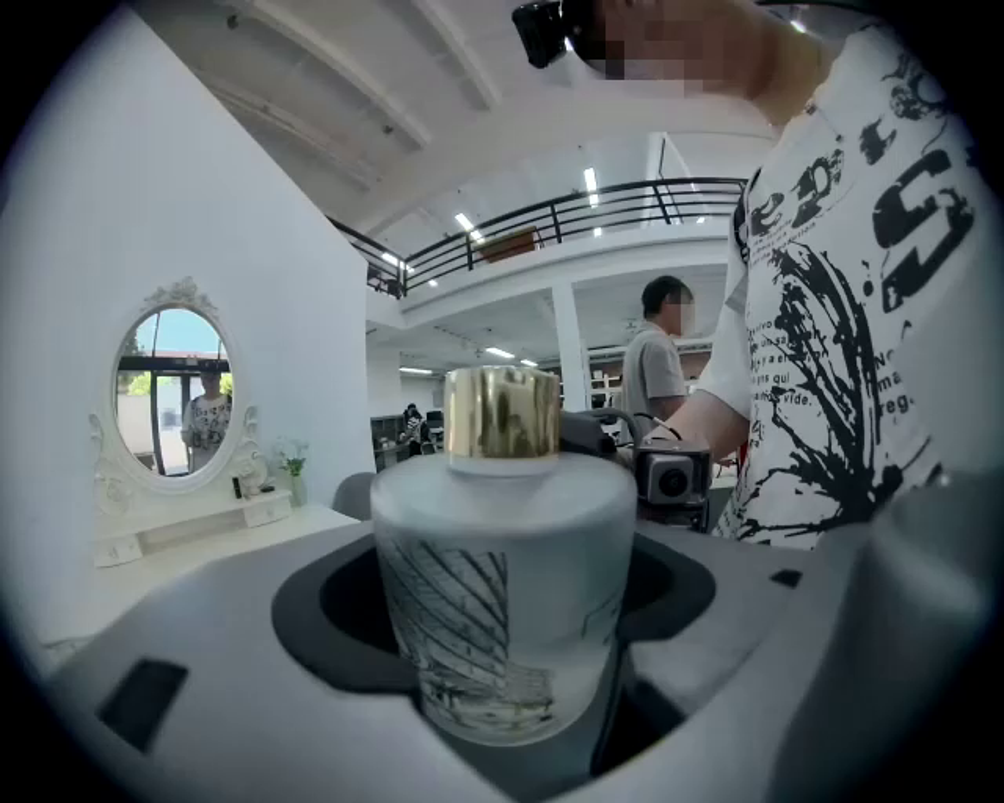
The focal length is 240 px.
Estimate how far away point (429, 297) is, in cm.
320.3
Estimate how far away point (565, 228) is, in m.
2.783
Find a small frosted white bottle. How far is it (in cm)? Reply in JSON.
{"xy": [504, 540], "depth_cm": 5.0}
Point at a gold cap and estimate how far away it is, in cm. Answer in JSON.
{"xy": [504, 411], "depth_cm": 6.7}
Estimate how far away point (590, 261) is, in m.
2.417
